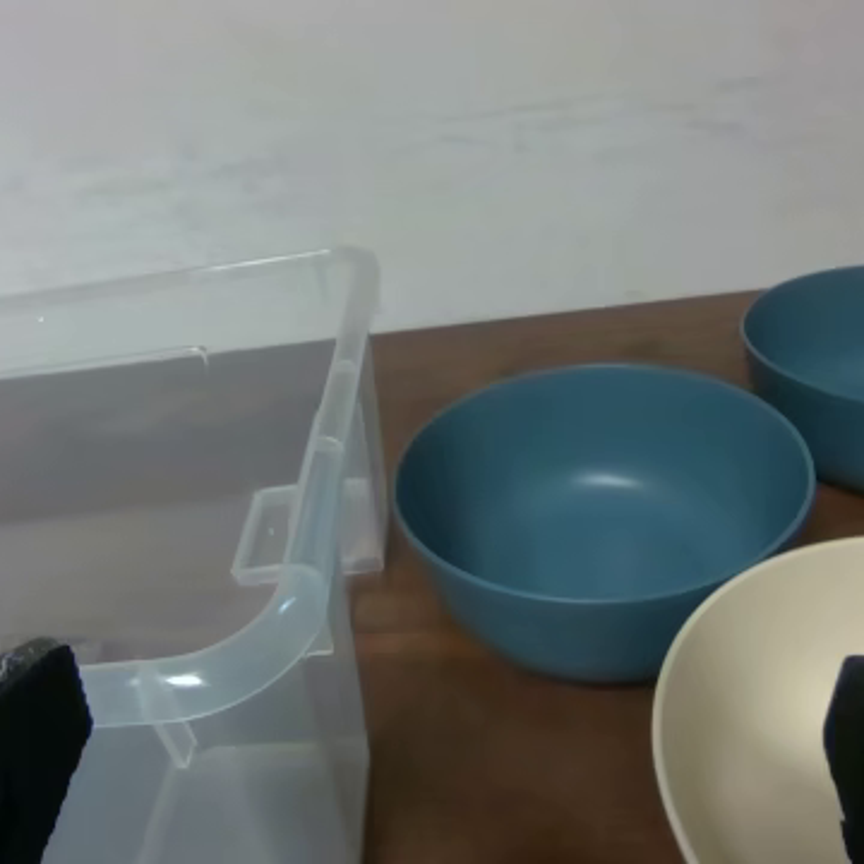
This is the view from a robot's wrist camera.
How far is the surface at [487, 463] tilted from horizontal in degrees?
72

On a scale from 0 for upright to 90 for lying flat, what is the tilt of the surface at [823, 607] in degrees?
21

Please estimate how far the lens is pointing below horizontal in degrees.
31

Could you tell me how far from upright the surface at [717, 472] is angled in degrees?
19

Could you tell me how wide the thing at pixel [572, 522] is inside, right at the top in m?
0.16

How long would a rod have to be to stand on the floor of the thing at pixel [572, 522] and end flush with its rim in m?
0.06

